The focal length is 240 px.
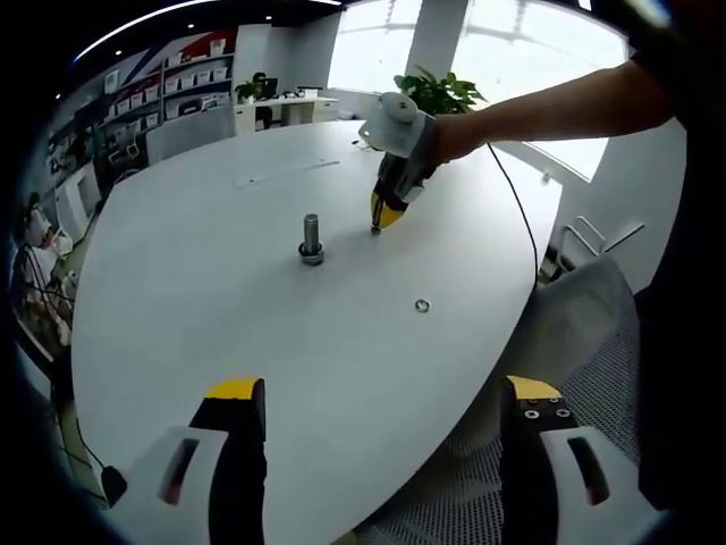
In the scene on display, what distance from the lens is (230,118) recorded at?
74.4cm

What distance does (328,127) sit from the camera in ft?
3.301

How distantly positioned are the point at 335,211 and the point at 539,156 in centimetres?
236.8

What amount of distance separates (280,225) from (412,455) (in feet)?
1.191

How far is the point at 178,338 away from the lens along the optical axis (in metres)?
0.194

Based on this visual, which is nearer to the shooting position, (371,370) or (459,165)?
(371,370)

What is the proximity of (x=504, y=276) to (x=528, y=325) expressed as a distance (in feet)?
0.319

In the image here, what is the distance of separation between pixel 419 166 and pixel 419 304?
0.172 metres

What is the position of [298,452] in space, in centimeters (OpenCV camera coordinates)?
(-6.5, 14.5, 15.3)

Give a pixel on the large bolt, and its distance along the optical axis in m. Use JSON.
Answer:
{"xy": [309, 239], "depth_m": 0.288}

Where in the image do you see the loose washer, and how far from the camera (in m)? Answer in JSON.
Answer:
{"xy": [422, 304], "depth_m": 0.293}

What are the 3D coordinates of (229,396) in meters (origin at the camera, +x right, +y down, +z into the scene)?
(-0.064, 0.051, 0.080)

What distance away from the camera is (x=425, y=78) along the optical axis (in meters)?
0.660

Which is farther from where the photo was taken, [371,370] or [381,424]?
[371,370]

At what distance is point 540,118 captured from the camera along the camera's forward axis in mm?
203

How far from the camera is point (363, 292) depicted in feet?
0.960

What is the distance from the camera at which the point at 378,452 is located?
0.165 meters

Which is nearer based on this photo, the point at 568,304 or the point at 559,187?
the point at 568,304

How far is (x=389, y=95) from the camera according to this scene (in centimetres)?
20.2
